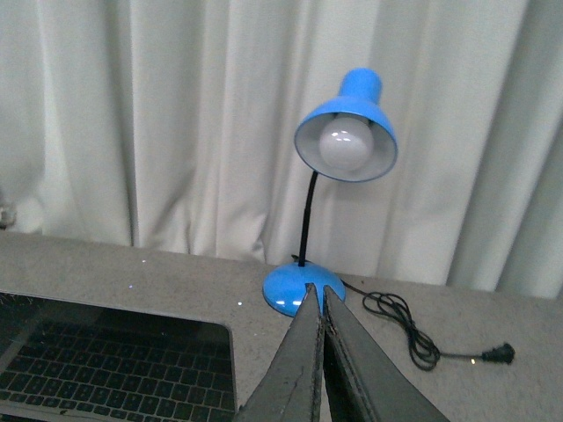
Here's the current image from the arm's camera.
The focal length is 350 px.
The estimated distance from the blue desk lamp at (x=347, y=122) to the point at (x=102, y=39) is 43.5 centimetres.
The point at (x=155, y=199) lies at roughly 65.5 centimetres from the camera.
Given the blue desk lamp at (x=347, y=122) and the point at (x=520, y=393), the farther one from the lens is the point at (x=520, y=393).
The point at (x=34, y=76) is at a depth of 60.6 centimetres.
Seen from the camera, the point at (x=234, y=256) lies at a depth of 68.5 centimetres.
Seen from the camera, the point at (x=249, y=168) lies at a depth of 59.9 centimetres.
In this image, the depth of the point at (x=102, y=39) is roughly 55.2 centimetres.
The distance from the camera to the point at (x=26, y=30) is 57.7 centimetres.
